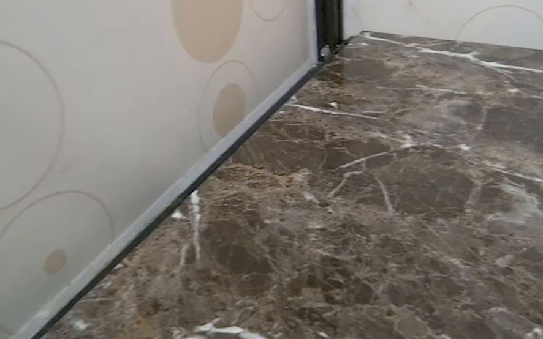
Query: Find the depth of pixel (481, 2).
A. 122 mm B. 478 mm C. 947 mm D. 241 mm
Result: B. 478 mm
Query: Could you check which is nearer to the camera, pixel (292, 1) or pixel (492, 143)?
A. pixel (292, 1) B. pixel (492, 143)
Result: B. pixel (492, 143)
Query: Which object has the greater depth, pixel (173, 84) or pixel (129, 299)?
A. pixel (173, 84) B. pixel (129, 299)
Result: A. pixel (173, 84)
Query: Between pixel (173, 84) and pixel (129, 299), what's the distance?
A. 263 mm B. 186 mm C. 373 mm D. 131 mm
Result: B. 186 mm
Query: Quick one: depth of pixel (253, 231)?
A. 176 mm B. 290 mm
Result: B. 290 mm
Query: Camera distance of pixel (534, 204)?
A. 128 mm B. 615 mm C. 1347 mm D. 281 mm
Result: D. 281 mm
